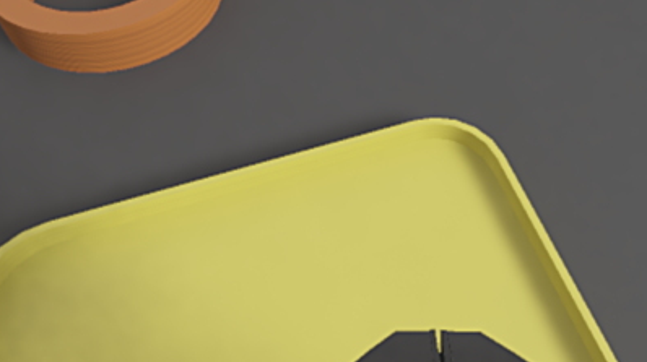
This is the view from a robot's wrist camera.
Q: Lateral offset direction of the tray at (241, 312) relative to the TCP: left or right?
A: left
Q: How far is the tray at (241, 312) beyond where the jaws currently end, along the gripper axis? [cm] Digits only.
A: 8.7
